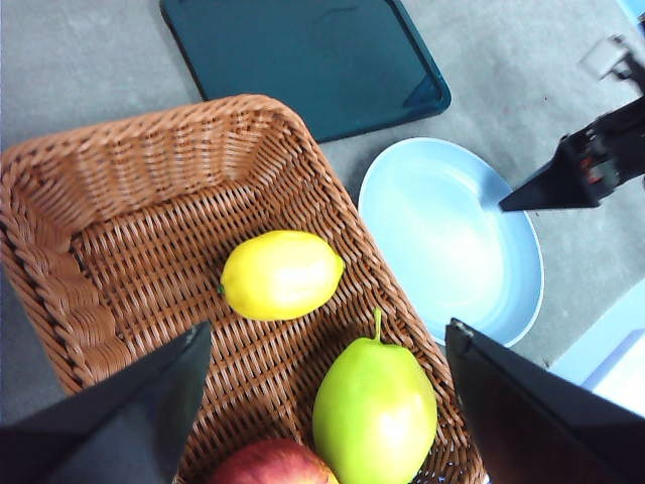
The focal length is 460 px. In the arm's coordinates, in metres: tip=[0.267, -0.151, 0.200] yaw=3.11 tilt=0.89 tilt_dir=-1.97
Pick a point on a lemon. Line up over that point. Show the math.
Lemon: pixel (282, 273)
Where the gripper would land: (211, 406)
Error right in the image ≈ 0.024 m
Error up in the image ≈ 0.070 m
Image right, in the arm's axes = (cos(yaw), sin(yaw)) = (cos(3.11), sin(3.11)) = (-1.000, 0.032)
Image up, in the arm's axes = (-sin(yaw), cos(yaw)) = (-0.032, -1.000)
Move = error right × image right + error up × image up = 0.024 × (-1.000, 0.032) + 0.070 × (-0.032, -1.000) = (-0.026, -0.069) m
Goal = tip + move = (0.267, -0.151) + (-0.026, -0.069) = (0.241, -0.220) m
Distance to move = √((-0.026)² + (-0.069)²) = 0.074 m
Lined up already (within 0.02 m)? 0.074 ≥ 0.02, so no
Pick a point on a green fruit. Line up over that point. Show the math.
Green fruit: pixel (375, 412)
Where the gripper would land: (211, 406)
Error right in the image ≈ 0.082 m
Error up in the image ≈ -0.006 m
Image right, in the arm's axes = (cos(yaw), sin(yaw)) = (cos(3.11), sin(3.11)) = (-1.000, 0.032)
Image up, in the arm's axes = (-sin(yaw), cos(yaw)) = (-0.032, -1.000)
Move = error right × image right + error up × image up = 0.082 × (-1.000, 0.032) + (-0.006) × (-0.032, -1.000) = (-0.082, 0.009) m
Goal = tip + move = (0.267, -0.151) + (-0.082, 0.009) = (0.185, -0.142) m
Distance to move = √((-0.082)² + 0.009²) = 0.082 m
Lined up already (within 0.02 m)? 0.082 ≥ 0.02, so no
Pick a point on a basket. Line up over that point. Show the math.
Basket: pixel (131, 171)
Where the gripper would land: (211, 406)
Error right in the image ≈ -0.070 m
Error up in the image ≈ 0.133 m
Image right, in the arm's axes = (cos(yaw), sin(yaw)) = (cos(3.11), sin(3.11)) = (-1.000, 0.032)
Image up, in the arm's axes = (-sin(yaw), cos(yaw)) = (-0.032, -1.000)
Move = error right × image right + error up × image up = -0.070 × (-1.000, 0.032) + 0.133 × (-0.032, -1.000) = (0.066, -0.135) m
Goal = tip + move = (0.267, -0.151) + (0.066, -0.135) = (0.333, -0.286) m
Distance to move = √(0.066² + (-0.135)²) = 0.150 m
Lined up already (within 0.02 m)? 0.150 ≥ 0.02, so no
